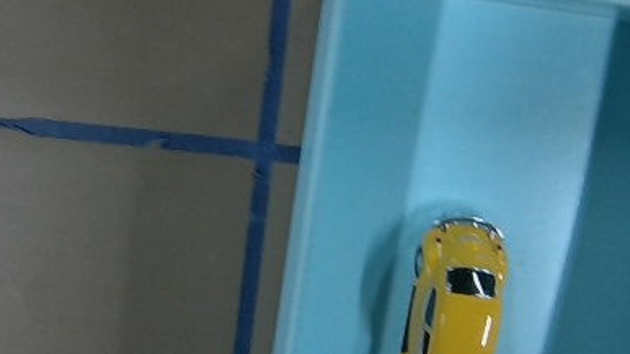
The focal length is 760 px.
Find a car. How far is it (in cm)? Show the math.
Position in the image: (451, 335)
Endpoints: (408, 311), (499, 329)
Apparent span = √((499 - 408)² + (329 - 311)²) = 93 px
Actual span ≈ 4.9 cm
Distance = focal length × actual span / apparent span = 760 × 4.9 / 93 = 40.0 cm
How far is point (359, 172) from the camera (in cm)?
41.9
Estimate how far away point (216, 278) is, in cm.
43.5
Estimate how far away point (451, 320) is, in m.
0.398
